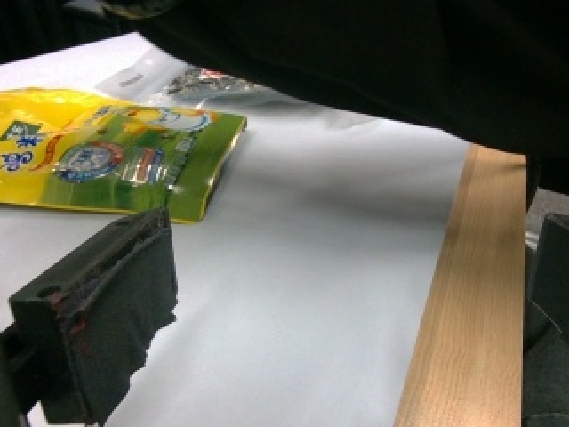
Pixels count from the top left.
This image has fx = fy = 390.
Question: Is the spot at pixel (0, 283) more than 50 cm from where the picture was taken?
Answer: no

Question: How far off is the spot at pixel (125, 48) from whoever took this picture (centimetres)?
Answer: around 51.8 cm

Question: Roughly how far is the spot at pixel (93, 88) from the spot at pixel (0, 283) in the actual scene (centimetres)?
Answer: around 27.0 cm

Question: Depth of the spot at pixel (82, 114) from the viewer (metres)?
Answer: around 0.325 m

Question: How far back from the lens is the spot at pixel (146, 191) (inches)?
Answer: around 9.3 in

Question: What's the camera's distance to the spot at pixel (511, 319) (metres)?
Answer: around 0.204 m

